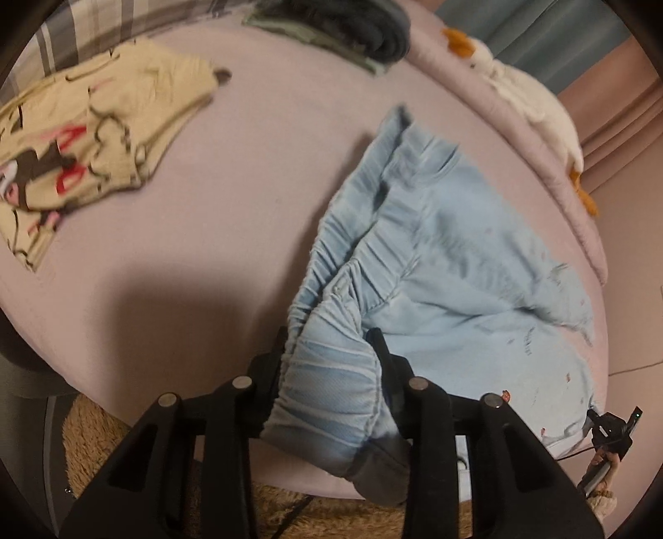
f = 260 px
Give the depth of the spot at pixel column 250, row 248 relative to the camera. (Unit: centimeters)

~12.7 cm

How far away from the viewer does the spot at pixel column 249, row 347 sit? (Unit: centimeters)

~11.0 cm

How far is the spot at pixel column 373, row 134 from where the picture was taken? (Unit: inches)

~8.2 in

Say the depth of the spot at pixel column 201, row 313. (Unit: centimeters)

~10.7 cm

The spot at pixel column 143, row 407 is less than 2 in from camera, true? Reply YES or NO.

NO

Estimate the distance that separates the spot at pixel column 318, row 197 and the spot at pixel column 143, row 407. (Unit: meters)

~0.153 m

